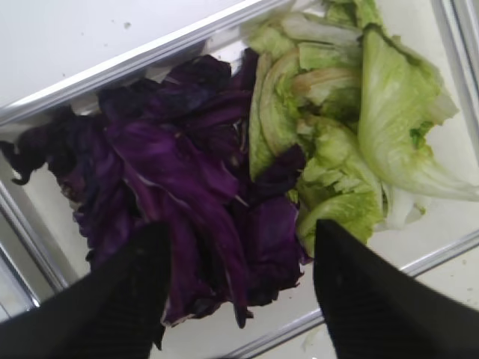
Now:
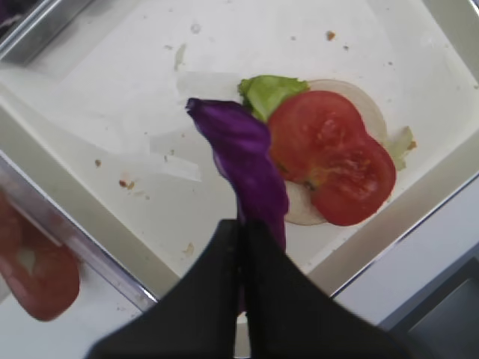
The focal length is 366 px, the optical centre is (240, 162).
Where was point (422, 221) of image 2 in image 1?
out of view
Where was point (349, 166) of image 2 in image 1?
out of view
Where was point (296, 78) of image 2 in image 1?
out of view
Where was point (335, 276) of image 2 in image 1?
out of view
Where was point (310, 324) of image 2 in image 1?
on the gripper
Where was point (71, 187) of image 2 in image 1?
out of view
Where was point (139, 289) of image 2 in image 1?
out of view
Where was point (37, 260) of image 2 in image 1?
out of view
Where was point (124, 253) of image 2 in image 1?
out of view
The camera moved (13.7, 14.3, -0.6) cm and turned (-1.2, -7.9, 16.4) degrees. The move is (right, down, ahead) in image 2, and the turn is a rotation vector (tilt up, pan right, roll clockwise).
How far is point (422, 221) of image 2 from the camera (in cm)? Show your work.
Match in image 1: out of view, so can't triangulate
Depth by eye ≈ 22.9 cm
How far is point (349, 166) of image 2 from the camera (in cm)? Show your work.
Match in image 1: out of view, so can't triangulate
Depth by eye ≈ 21.7 cm
